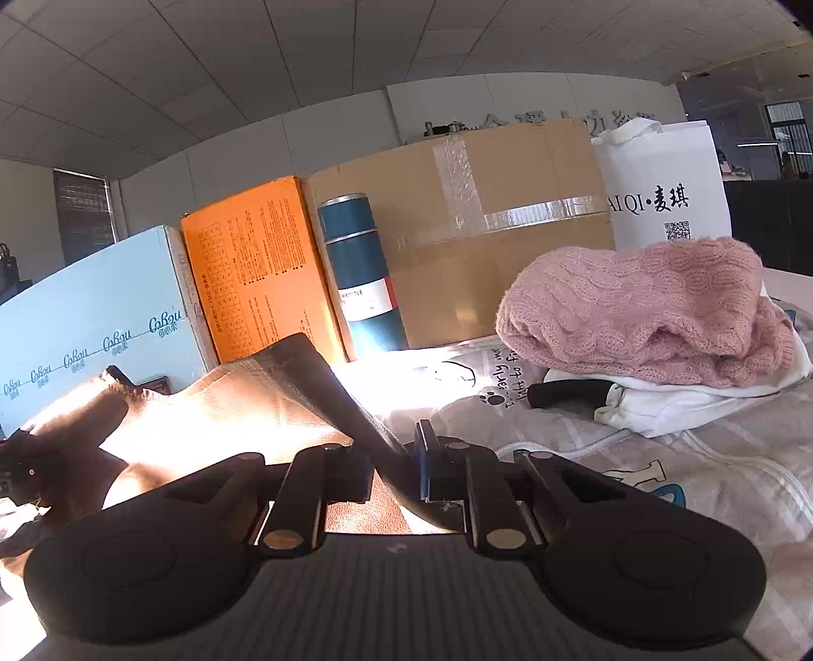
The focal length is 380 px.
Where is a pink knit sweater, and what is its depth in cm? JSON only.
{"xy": [679, 313], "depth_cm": 18.2}
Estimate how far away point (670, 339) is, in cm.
19.5
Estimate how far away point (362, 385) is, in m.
0.360
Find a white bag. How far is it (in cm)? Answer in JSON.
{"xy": [661, 173], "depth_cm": 41.4}
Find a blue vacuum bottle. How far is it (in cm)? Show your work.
Position in the image: (371, 313)
Edge pixels: (336, 283), (387, 268)
Span in the image = sqrt((387 - 336)^2 + (283 - 268)^2) = 53 px
Real span ≈ 6.0 cm
Depth = focal length * real span / span in the image = 380 * 6.0 / 53 = 43.0 cm
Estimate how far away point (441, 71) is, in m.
3.261
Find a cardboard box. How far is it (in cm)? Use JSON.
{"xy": [252, 248], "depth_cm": 48.6}
